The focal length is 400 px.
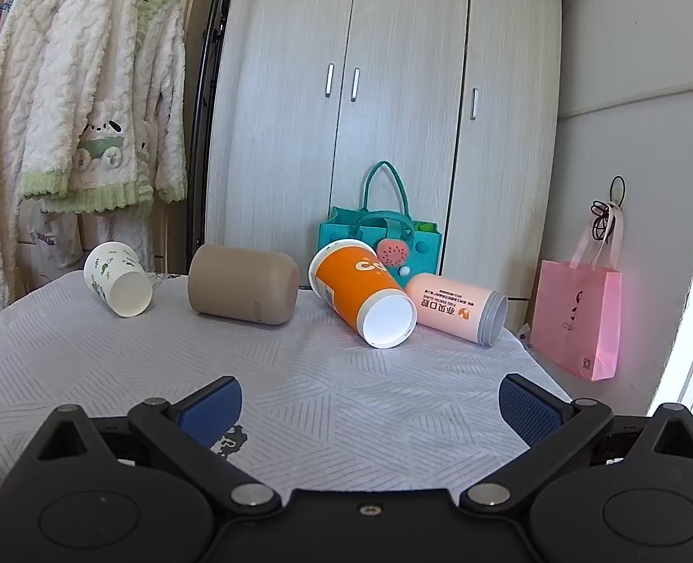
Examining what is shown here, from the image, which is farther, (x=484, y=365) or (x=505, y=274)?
(x=505, y=274)

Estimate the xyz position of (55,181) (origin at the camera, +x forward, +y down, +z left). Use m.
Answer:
(0.592, -0.189, 0.552)

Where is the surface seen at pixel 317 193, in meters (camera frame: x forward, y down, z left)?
(1.102, -0.246, 0.083)

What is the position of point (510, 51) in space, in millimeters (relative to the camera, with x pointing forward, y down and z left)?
(1030, -729, -504)

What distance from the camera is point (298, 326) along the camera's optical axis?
0.418 metres

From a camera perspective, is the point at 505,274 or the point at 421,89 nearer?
the point at 421,89

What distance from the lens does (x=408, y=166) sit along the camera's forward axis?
3.629 feet

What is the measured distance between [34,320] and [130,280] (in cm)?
12.6

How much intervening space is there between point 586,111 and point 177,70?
3.895 ft

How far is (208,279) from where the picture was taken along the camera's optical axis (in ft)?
1.274

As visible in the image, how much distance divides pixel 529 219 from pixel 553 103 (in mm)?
403

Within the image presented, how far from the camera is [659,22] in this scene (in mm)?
589

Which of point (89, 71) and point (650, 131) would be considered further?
point (650, 131)

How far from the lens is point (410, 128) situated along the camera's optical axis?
1076mm

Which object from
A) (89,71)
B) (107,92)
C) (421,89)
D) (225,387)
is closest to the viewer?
(225,387)

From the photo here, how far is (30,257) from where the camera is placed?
1169mm

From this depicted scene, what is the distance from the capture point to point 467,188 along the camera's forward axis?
114.1cm

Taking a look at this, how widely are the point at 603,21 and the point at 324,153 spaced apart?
3.138 feet

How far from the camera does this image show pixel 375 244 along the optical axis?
95.0 cm

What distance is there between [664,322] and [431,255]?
0.580 m

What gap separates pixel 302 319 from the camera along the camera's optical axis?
0.436 metres

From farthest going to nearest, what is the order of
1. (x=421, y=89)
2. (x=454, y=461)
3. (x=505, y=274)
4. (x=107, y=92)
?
1. (x=505, y=274)
2. (x=421, y=89)
3. (x=107, y=92)
4. (x=454, y=461)

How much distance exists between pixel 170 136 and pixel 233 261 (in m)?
0.762
